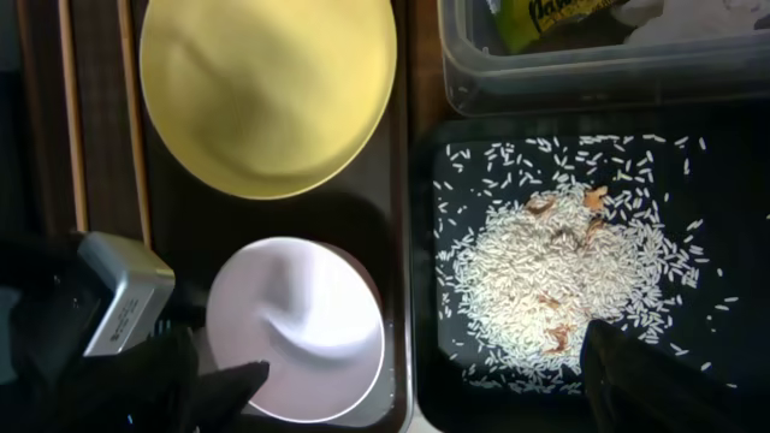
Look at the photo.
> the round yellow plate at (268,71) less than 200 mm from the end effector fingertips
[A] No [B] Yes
A
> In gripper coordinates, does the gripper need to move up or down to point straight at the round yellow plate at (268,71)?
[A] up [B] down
A
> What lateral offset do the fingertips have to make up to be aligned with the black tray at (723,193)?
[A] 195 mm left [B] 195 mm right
B
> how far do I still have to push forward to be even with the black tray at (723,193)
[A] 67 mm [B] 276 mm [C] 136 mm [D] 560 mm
C
